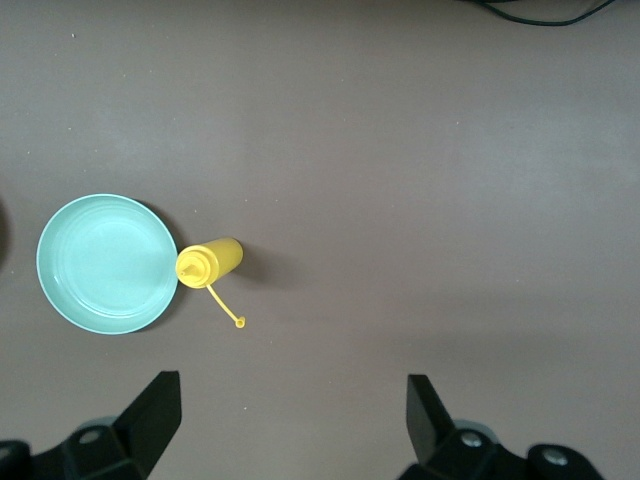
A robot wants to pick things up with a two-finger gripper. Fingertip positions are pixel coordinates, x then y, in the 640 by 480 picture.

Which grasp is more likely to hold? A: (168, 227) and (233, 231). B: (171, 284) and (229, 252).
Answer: B

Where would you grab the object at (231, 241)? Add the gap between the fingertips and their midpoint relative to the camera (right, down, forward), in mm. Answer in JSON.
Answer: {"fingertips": [[193, 296], [227, 282]], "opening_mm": 42, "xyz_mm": [-125, 53, 432]}

